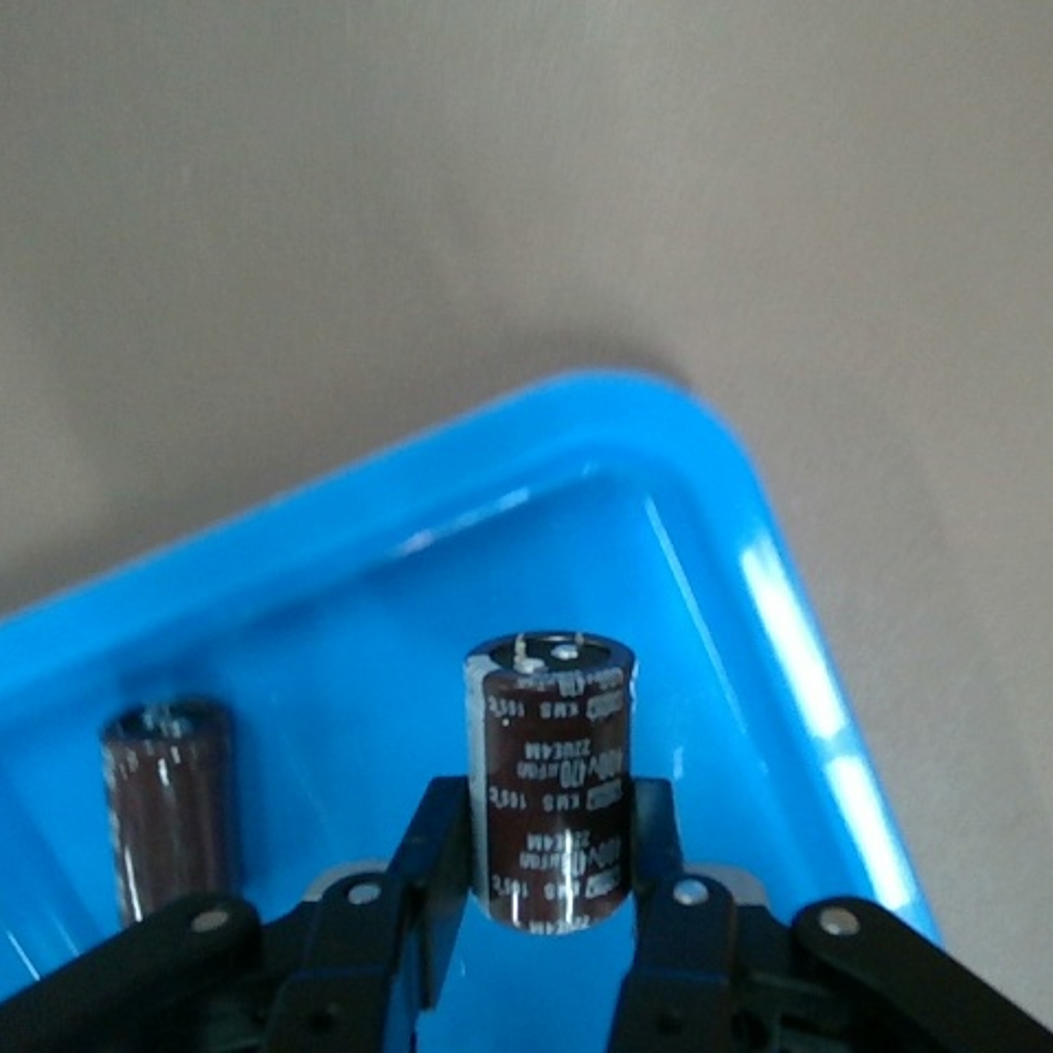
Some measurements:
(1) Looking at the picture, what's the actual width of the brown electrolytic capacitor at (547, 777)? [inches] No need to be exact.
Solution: 1 inch wide.
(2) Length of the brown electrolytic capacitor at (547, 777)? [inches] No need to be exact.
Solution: Somewhere around 2 inches.
